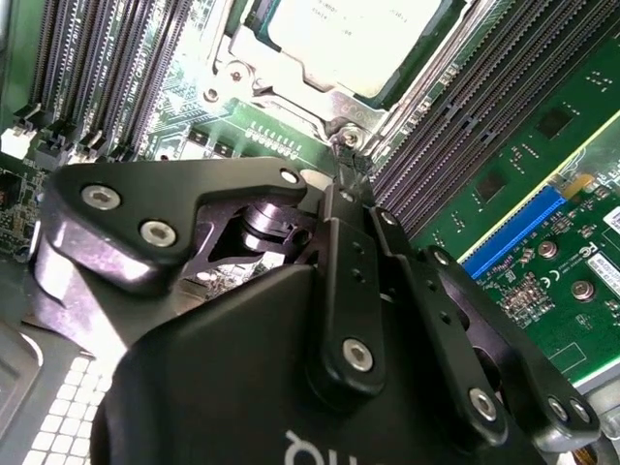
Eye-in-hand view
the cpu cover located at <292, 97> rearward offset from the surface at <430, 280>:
3.0 cm.
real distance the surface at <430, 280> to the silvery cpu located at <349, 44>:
7.7 cm.
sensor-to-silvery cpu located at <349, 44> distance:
12.0 cm.
